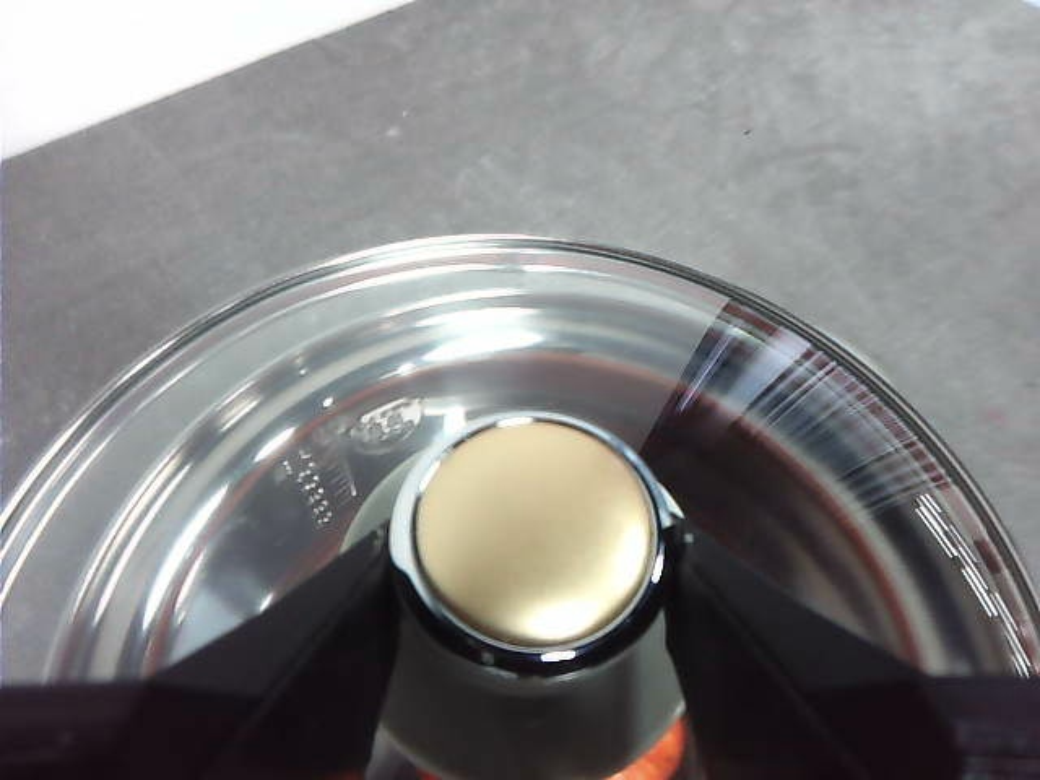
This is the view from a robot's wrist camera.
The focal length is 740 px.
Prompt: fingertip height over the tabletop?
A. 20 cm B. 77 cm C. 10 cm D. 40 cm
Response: A

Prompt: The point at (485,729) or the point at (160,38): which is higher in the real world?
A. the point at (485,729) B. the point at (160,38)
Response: A

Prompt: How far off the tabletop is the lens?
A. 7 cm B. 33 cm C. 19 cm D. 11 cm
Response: B

